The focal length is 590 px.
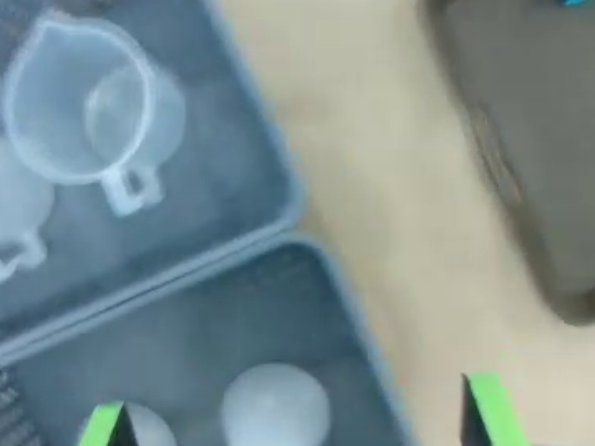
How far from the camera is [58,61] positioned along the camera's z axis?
0.364 meters

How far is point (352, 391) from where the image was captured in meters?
0.450

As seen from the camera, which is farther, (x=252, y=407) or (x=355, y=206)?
(x=355, y=206)

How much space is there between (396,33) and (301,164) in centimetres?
12.4

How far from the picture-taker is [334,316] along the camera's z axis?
0.446 m

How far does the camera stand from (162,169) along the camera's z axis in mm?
440

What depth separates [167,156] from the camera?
1.410 feet

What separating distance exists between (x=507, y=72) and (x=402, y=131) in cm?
9.6

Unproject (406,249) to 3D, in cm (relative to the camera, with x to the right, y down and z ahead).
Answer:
(8.3, 2.0, 44.6)

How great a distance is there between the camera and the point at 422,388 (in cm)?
45.5

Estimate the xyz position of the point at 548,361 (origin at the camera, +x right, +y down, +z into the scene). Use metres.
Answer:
(0.207, 0.112, 0.450)

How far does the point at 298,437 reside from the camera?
1.251 ft

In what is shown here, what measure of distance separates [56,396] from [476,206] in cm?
37.6

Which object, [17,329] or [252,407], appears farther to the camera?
[17,329]

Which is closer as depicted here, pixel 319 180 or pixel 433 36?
pixel 433 36

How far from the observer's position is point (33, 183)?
1.348ft

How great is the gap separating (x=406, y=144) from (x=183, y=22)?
0.193 meters
